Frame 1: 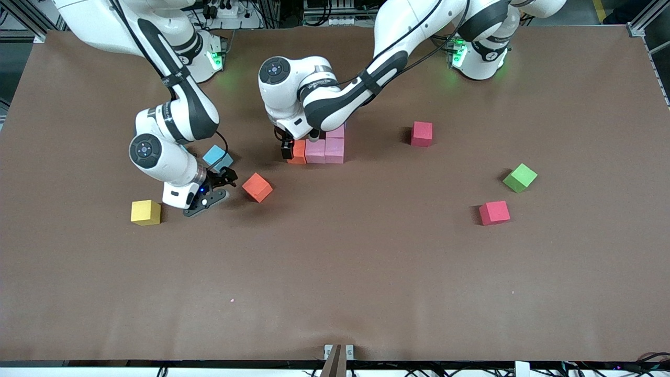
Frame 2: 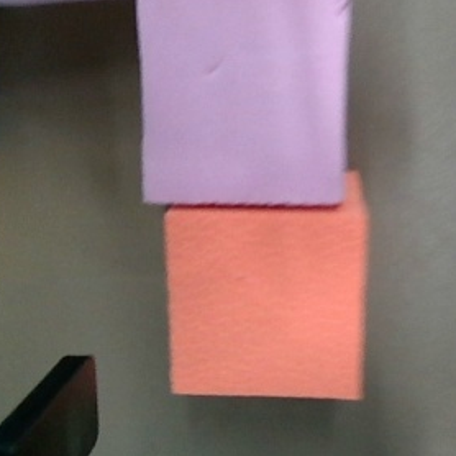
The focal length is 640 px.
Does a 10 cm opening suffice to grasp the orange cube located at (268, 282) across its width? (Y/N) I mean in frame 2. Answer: Y
